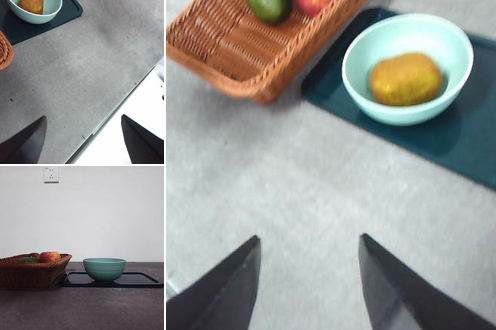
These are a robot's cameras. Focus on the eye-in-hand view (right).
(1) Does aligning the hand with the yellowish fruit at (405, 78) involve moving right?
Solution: Yes.
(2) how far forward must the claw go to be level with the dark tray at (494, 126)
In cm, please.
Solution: 21.9 cm.
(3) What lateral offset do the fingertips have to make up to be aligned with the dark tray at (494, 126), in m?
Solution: 0.181 m to the right.
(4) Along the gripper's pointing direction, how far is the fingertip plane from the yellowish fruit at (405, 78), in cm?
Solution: 23.4 cm.
